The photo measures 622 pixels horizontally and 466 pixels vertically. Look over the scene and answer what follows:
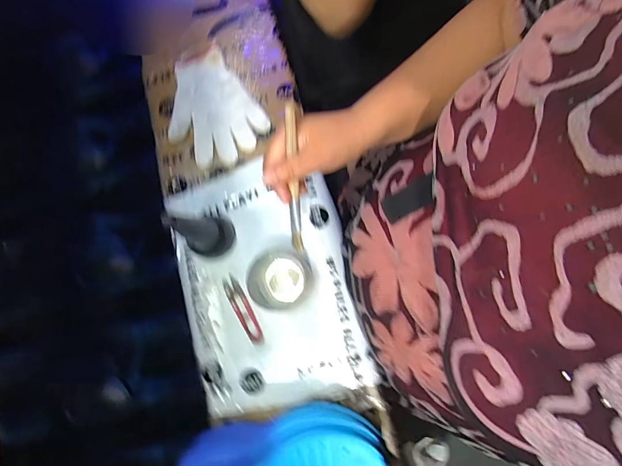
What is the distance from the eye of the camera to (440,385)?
33.3 centimetres

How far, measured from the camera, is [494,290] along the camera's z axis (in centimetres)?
22.3

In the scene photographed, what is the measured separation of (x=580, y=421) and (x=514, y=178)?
136mm

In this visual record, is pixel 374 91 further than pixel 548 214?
Yes

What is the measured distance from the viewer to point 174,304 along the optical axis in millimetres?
614

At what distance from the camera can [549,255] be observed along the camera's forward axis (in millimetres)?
198

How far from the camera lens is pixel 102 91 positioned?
2.405ft

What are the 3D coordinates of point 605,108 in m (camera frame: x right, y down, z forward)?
(0.158, -0.067, 0.194)

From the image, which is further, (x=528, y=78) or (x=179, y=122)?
(x=179, y=122)

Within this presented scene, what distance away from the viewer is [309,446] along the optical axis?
411 millimetres

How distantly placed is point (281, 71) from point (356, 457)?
570 mm

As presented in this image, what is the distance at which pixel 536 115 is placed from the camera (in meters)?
0.22

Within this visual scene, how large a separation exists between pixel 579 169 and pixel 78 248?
716 mm

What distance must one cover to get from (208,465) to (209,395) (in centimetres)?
13.1

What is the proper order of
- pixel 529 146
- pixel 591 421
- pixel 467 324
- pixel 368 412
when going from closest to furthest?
1. pixel 591 421
2. pixel 529 146
3. pixel 467 324
4. pixel 368 412

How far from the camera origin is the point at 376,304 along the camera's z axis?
0.38 metres

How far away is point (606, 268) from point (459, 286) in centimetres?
8.8

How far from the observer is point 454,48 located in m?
0.36

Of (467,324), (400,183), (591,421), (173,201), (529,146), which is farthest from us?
(173,201)

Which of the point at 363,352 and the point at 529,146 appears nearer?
the point at 529,146

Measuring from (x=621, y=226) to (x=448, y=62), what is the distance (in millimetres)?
254

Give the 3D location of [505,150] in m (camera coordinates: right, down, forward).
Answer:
(0.124, -0.053, 0.232)

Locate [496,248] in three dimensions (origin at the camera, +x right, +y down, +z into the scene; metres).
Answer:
(0.116, 0.010, 0.226)
